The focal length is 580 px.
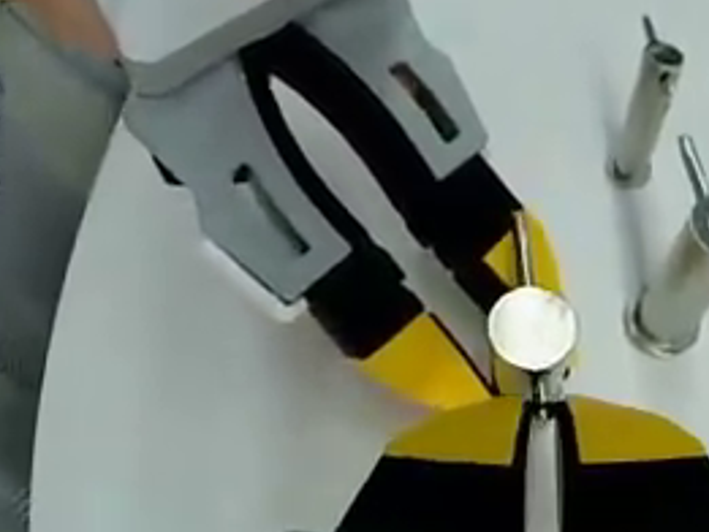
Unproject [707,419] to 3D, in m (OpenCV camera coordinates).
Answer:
(0.109, 0.056, 0.158)

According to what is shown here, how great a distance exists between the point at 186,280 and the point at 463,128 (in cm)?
12.6

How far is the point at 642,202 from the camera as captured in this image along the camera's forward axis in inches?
7.84

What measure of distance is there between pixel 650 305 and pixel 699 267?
0.036 metres

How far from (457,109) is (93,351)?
0.168 m

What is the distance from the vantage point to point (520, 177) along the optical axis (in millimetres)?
215

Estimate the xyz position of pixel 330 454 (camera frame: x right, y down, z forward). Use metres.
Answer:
(-0.011, 0.061, 0.180)

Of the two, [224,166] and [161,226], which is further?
[161,226]

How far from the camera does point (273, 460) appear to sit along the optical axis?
18.3cm

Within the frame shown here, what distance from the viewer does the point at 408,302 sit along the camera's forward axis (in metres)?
0.144

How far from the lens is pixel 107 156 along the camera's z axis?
0.861 feet

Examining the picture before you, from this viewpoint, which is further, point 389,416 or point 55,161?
point 55,161

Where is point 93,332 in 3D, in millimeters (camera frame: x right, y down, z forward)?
(-107, 31, 217)

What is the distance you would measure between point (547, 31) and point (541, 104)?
51 mm

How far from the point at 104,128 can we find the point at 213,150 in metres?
0.206

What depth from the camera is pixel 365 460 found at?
0.178m

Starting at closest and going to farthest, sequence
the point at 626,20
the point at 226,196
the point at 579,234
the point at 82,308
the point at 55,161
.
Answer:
the point at 226,196 → the point at 579,234 → the point at 82,308 → the point at 626,20 → the point at 55,161

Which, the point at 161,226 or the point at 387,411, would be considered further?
the point at 161,226

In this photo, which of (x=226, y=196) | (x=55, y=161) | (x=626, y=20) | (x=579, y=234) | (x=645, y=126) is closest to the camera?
(x=226, y=196)

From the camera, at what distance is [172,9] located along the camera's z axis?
0.329 ft

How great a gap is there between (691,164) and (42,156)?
0.304 m

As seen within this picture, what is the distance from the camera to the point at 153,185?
247 millimetres

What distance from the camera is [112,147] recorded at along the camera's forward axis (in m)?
0.264
